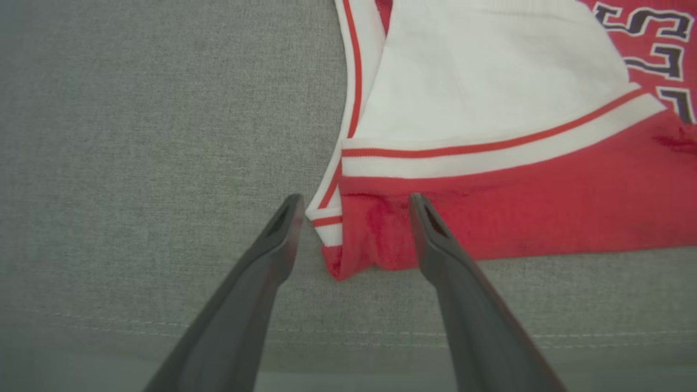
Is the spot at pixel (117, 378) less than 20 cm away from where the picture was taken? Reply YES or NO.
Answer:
YES
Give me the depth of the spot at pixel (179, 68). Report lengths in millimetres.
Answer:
Looks like 145 mm.
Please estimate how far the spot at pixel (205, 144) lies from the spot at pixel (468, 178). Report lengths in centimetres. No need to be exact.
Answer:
It's about 13 cm.
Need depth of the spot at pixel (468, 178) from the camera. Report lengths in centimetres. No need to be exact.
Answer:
It's about 12 cm away.
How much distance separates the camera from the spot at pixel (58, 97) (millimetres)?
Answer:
Close to 143 mm.
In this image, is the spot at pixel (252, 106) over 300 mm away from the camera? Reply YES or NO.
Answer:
NO
